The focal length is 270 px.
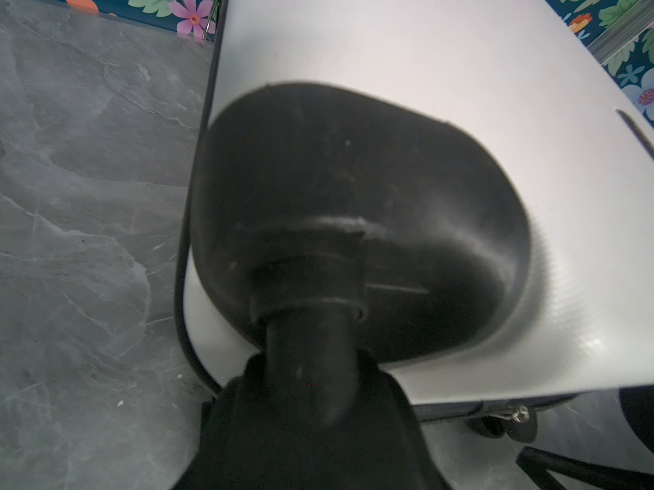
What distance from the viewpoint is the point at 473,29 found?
0.112 meters

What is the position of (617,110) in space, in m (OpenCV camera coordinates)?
(0.146, -0.063, 0.144)

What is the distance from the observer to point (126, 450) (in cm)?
18.1

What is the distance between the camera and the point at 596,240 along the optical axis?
8.1 centimetres

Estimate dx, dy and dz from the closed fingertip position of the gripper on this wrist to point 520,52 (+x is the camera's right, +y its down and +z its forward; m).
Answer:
(0.088, -0.129, 0.029)

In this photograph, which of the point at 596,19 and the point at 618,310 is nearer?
the point at 618,310

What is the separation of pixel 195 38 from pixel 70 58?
152 mm

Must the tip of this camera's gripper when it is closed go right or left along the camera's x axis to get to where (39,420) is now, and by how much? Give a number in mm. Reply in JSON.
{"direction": "left", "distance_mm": 184}

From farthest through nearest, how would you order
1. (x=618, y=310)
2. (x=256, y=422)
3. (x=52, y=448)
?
1. (x=52, y=448)
2. (x=618, y=310)
3. (x=256, y=422)

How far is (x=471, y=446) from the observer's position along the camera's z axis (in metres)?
0.283

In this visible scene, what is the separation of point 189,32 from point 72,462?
45.5cm

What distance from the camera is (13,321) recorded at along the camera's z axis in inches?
7.25

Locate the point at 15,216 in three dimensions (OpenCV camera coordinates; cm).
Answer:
(-24.9, -2.1, 20.9)

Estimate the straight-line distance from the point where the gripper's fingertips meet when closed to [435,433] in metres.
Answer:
0.245

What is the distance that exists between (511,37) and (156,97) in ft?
1.103

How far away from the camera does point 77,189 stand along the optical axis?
0.768 feet

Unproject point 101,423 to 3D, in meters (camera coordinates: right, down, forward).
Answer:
(-0.156, 0.115, 0.182)

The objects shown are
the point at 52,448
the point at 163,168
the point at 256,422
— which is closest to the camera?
the point at 256,422

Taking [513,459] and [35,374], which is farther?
[513,459]

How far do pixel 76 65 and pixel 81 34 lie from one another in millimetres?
52

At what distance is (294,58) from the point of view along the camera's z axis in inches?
2.75

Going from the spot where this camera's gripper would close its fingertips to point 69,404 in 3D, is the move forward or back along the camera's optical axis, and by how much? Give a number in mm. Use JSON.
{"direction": "forward", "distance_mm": 85}

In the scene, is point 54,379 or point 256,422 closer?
point 256,422

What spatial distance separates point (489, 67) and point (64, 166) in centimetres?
32.5

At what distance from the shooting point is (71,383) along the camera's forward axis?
0.602 feet

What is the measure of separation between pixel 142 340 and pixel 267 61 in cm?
22.3

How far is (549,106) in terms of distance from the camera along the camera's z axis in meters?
0.109
